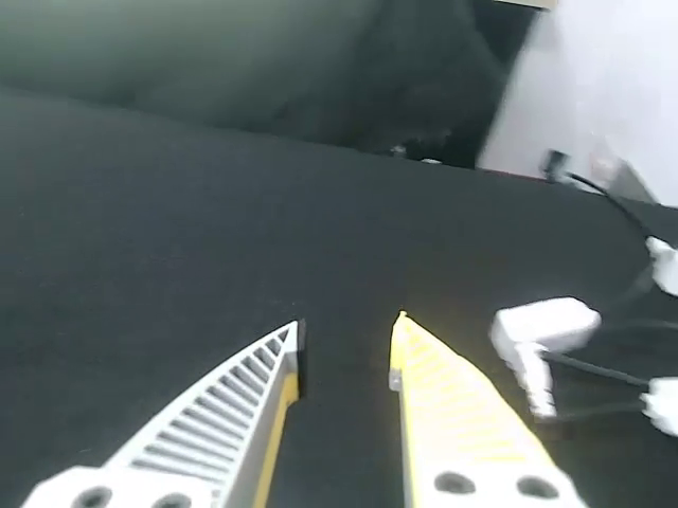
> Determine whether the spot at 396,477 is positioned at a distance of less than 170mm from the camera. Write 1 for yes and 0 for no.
0
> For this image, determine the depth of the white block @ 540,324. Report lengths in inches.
Roughly 10.8in.
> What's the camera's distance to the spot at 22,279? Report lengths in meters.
About 0.288m from the camera.
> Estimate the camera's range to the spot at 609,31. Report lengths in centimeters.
It's about 118.7cm away.
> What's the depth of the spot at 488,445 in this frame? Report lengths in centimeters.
About 8.2cm.
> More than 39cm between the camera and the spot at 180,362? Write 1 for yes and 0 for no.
0
